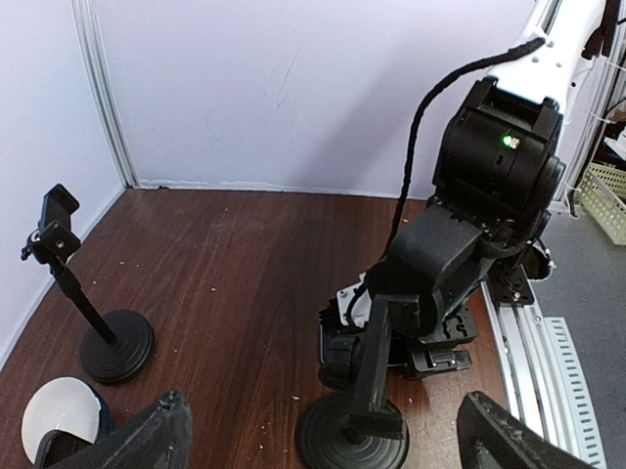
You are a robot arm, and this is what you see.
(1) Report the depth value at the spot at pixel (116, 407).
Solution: 30.6cm
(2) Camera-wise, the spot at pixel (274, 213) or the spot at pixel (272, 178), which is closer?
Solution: the spot at pixel (274, 213)
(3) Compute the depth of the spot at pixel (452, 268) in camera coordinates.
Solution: 17.5cm
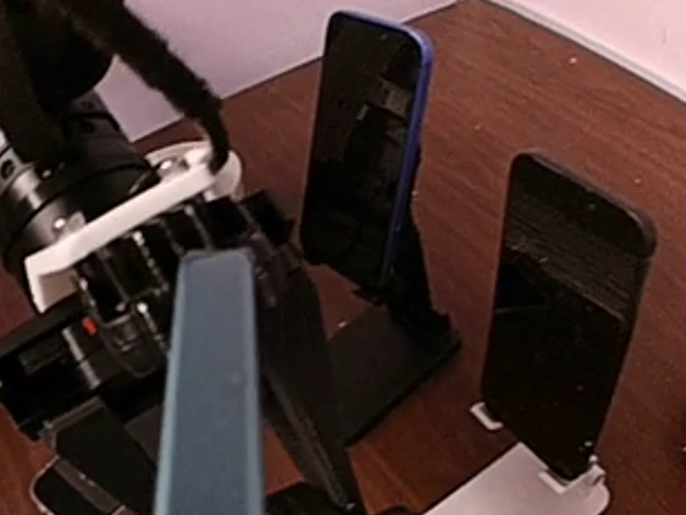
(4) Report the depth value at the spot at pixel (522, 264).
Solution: 32.3cm
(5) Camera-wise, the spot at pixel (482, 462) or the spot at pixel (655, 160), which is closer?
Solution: the spot at pixel (482, 462)
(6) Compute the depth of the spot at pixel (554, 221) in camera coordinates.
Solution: 29.7cm
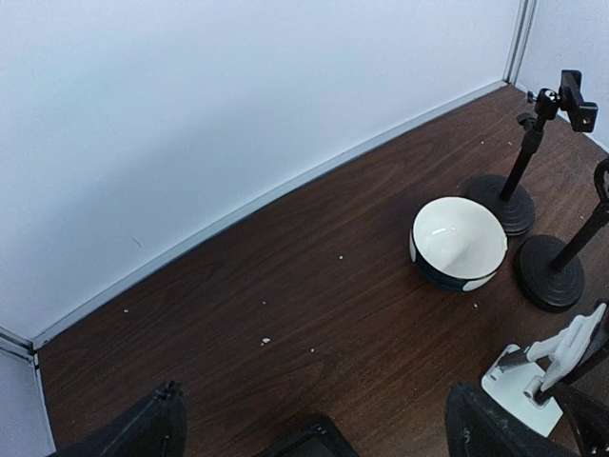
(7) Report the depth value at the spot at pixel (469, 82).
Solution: 57.9cm
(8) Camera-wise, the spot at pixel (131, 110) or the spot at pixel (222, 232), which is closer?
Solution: the spot at pixel (131, 110)
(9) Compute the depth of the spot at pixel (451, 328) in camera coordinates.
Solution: 33.6cm
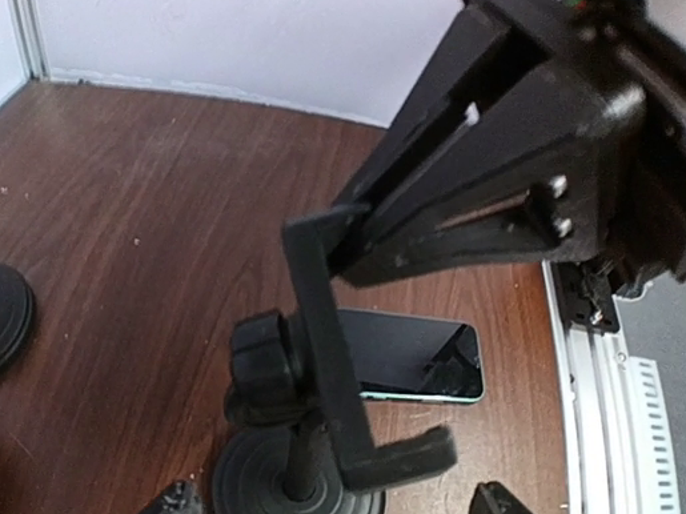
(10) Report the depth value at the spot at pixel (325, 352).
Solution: 9.6cm
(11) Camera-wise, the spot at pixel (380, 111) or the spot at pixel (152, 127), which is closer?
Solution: the spot at pixel (152, 127)
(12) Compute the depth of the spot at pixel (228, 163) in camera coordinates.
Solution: 45.0cm
